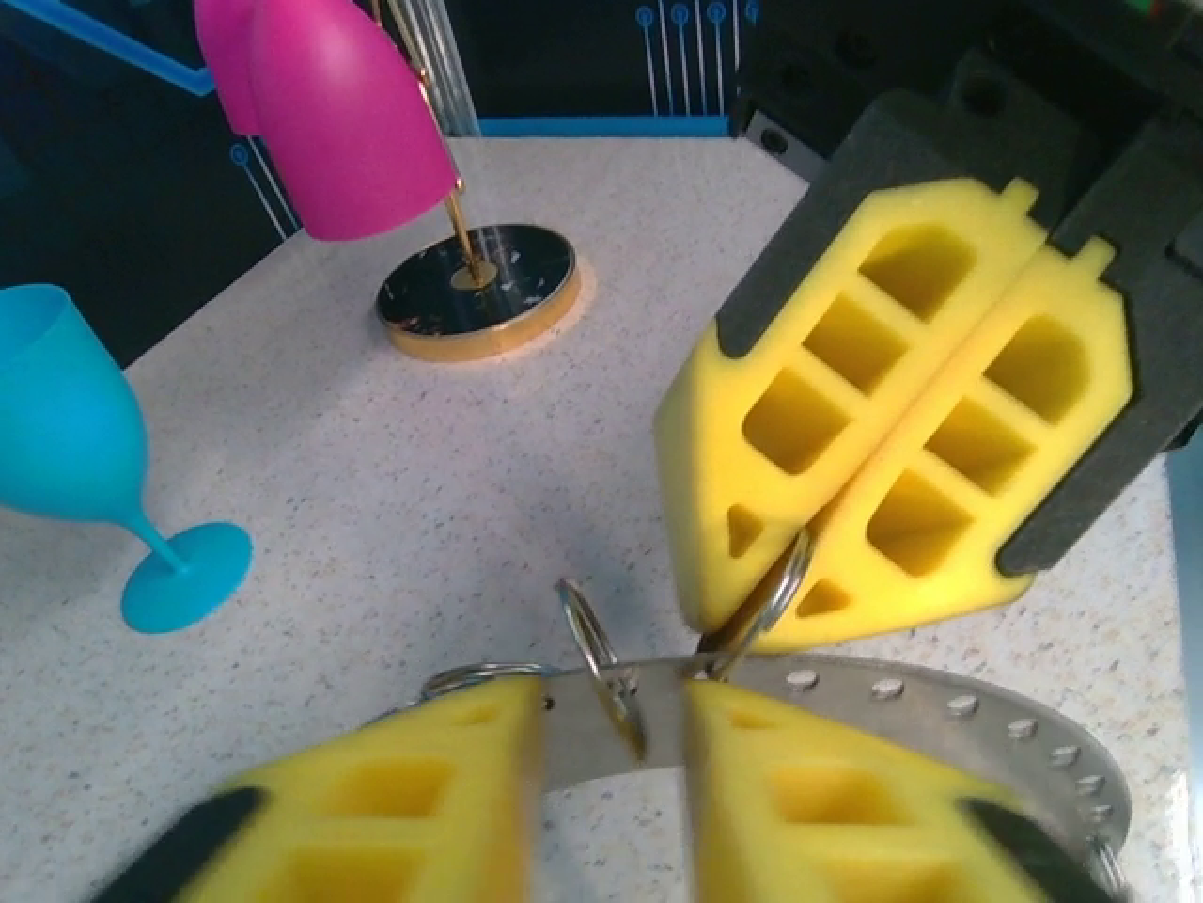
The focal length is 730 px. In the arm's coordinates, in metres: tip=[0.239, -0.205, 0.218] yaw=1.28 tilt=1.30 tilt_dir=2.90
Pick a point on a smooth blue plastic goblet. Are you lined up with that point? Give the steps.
Smooth blue plastic goblet: at (72, 431)
Spot straight below the gripper: (612, 721)
Offset right in the picture ≈ -0.244 m
Offset up in the picture ≈ 0.181 m
Picture right, in the arm's axes = (cos(yaw), sin(yaw)) = (cos(1.28), sin(1.28)) = (0.287, 0.958)
Picture up, in the arm's axes = (-sin(yaw), cos(yaw)) = (-0.958, 0.287)
Move = offset right × picture right + offset up × picture up = -0.244 × (0.287, 0.958) + 0.181 × (-0.958, 0.287) = (-0.243, -0.182) m
Target = tip + move = (0.239, -0.205) + (-0.243, -0.182) = (-0.004, -0.387) m
Length of the move = √((-0.243)² + (-0.182)²) = 0.304 m
Lined up (within 0.02 m)? 0.304 ≥ 0.02, so no
